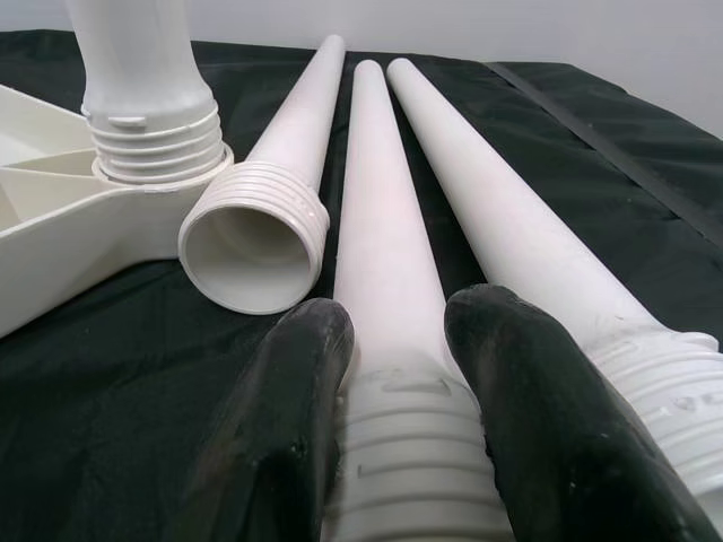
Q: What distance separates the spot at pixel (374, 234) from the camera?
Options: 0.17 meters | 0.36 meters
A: 0.17 meters
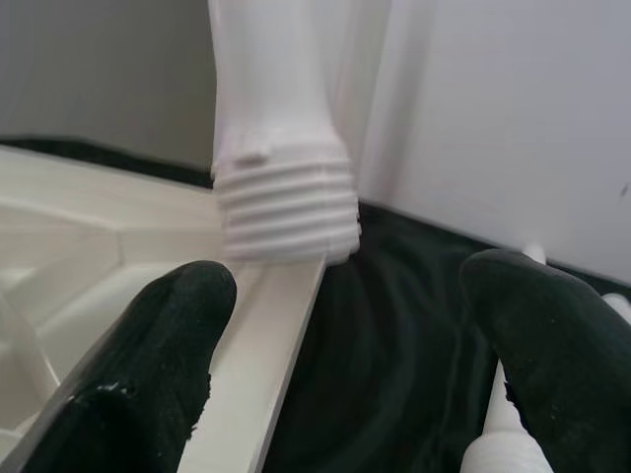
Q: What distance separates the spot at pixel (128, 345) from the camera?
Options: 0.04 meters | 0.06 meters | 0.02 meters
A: 0.06 meters
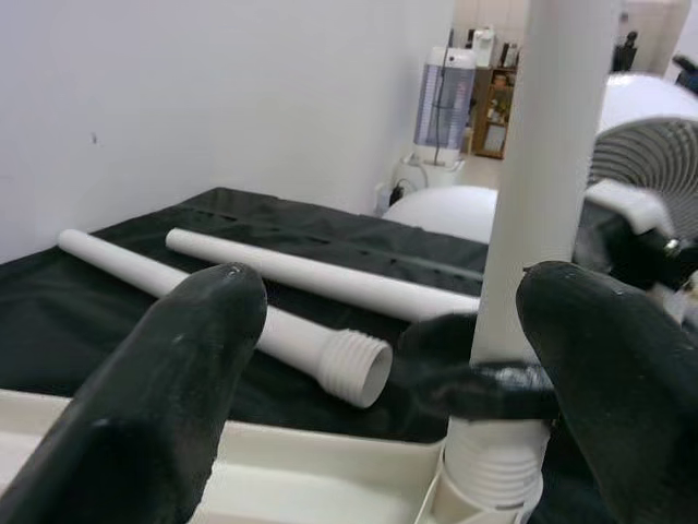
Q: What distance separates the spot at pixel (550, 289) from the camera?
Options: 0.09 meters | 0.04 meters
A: 0.09 meters
